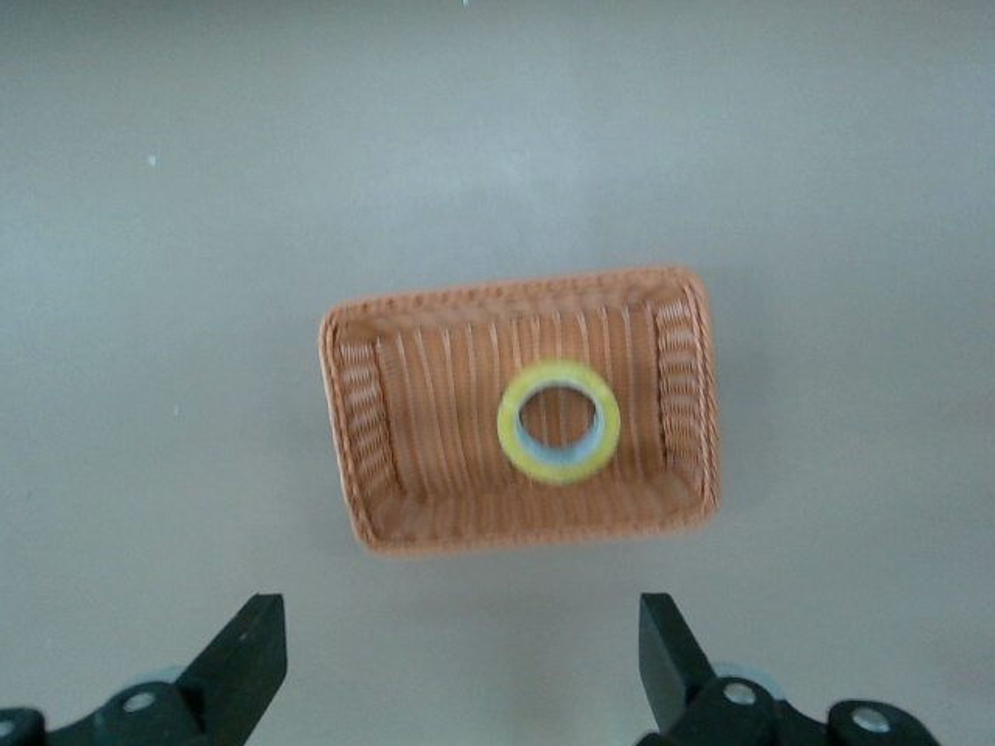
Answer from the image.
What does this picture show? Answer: A roll of yellow tape sits in an orange-brown woven basket on a plain grey surface, with two black gripper fingers at the bottom edge.
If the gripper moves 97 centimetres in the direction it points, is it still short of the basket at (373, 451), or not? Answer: no
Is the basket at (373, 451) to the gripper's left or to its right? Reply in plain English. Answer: I'd say left.
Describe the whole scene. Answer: A rectangular woven basket in an orange-brown colour rests on a smooth grey surface, and a yellow ring that looks like a roll of tape lies inside it. Two black gripper fingers reach in from the bottom left and bottom right corners. The rest of the surface is empty apart from a few tiny pale specks.
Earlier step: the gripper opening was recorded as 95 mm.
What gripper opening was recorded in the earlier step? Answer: The recorded gripper opening was 95 mm.
